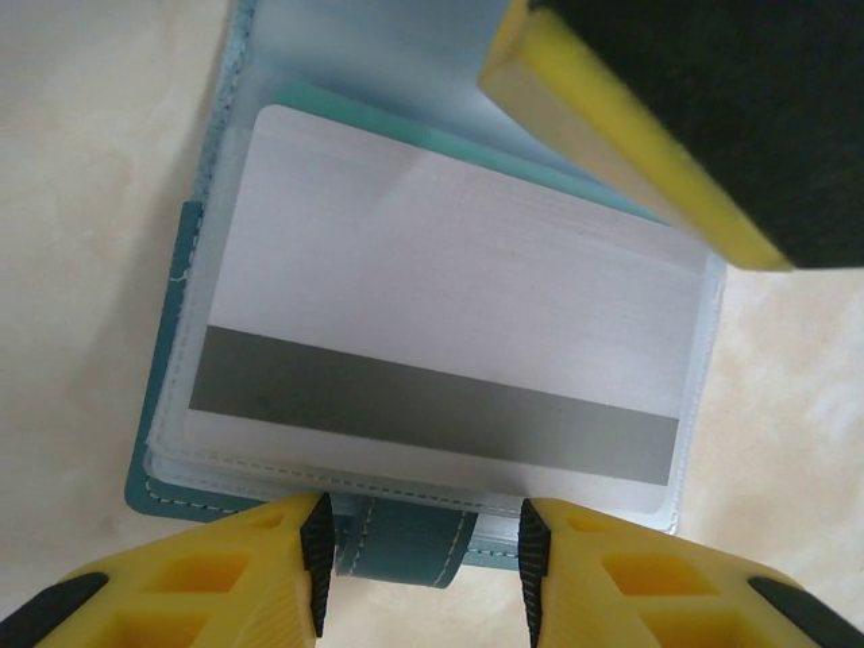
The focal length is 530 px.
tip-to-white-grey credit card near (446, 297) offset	Right: 0.00 m, then up: 0.04 m, then forward: 0.01 m
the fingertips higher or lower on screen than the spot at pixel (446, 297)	Lower
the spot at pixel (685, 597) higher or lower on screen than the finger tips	Lower
